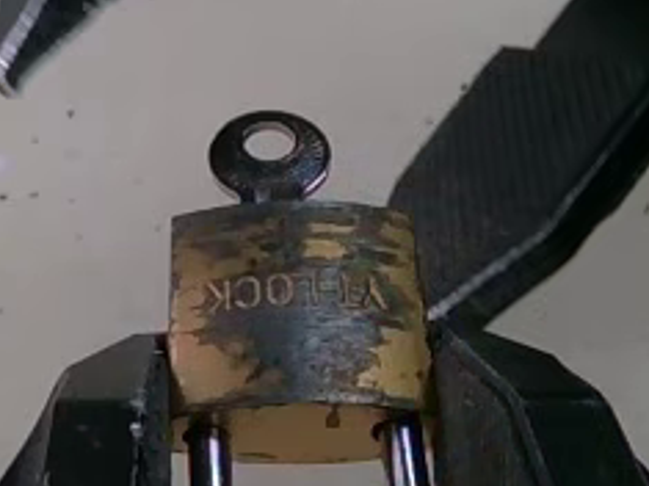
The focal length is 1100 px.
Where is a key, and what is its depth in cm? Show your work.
Location: (272, 158)
Edges: (208, 157), (330, 157)
Apparent span = 330 − 208 = 122 px
Actual span ≈ 1.2 cm
Distance = focal length × actual span / apparent span = 1100 × 1.2 / 122 = 10.8 cm
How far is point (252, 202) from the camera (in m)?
0.10
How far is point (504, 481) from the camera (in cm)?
7.6
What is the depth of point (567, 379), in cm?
8.2
